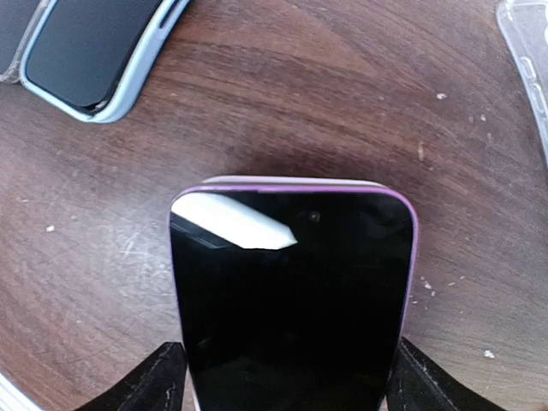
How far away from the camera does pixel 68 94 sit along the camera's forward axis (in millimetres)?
93

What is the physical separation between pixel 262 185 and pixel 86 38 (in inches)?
3.96

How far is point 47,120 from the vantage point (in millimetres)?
105

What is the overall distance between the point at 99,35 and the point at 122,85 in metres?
0.03

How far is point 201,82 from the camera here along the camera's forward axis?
101 mm

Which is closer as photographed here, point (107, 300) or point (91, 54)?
point (91, 54)

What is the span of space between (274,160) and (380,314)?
63 millimetres

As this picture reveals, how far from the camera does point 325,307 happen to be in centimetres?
8.3

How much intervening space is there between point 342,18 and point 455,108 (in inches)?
2.24

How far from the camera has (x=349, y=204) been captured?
0.08 meters

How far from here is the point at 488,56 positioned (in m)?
0.09

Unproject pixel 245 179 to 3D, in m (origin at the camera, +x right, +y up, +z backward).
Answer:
(-0.011, 0.008, -0.098)

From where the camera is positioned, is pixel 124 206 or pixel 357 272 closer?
pixel 357 272

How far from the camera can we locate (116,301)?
0.363 ft

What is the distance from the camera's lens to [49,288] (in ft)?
0.37

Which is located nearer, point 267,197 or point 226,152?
point 267,197

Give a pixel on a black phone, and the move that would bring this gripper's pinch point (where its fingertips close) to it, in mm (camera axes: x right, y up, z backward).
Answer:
[291,300], offset (2, 26, 9)

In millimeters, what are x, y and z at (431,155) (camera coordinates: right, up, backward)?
(58, 18, -99)
